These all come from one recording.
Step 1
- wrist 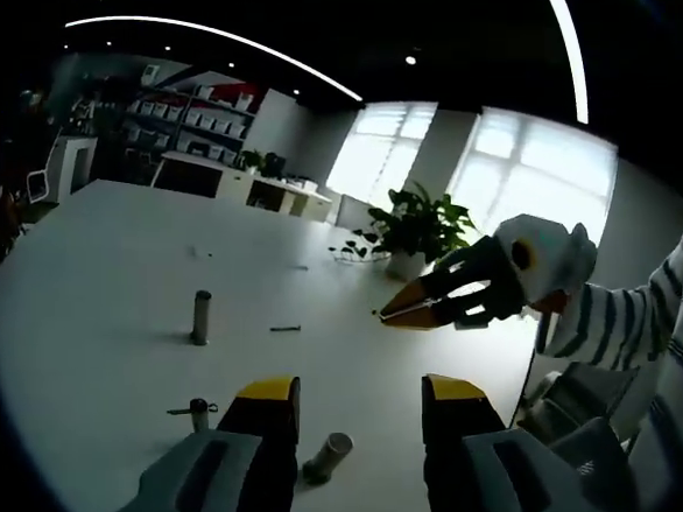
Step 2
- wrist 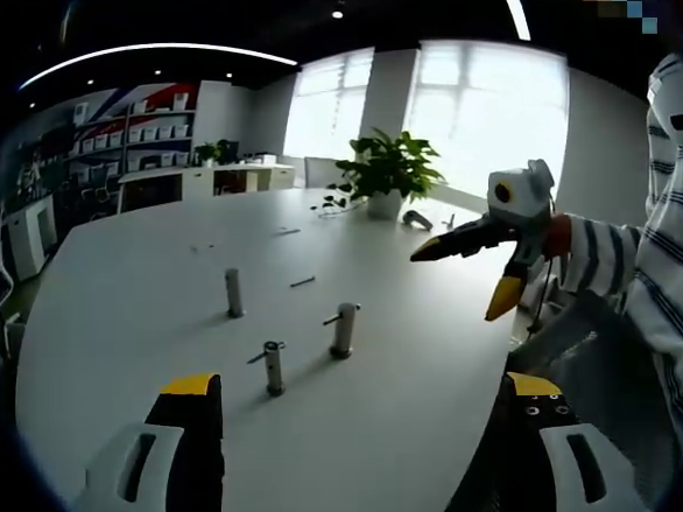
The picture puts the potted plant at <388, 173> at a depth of 0.86m.
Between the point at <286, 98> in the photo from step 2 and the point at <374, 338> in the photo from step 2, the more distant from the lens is the point at <286, 98> in the photo from step 2.
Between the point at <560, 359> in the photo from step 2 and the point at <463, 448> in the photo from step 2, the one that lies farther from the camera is the point at <560, 359> in the photo from step 2.
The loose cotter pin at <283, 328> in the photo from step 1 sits 0.35m from the camera.
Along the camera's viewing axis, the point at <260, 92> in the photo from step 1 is 4.33m out.
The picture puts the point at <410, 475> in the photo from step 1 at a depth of 0.17m.
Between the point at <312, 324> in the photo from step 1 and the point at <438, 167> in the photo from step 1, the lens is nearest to the point at <312, 324> in the photo from step 1.
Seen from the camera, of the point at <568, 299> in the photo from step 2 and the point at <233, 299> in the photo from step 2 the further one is the point at <568, 299> in the photo from step 2.
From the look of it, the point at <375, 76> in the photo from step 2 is 2.51m from the camera.
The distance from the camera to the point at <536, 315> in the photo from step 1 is 1.69m.
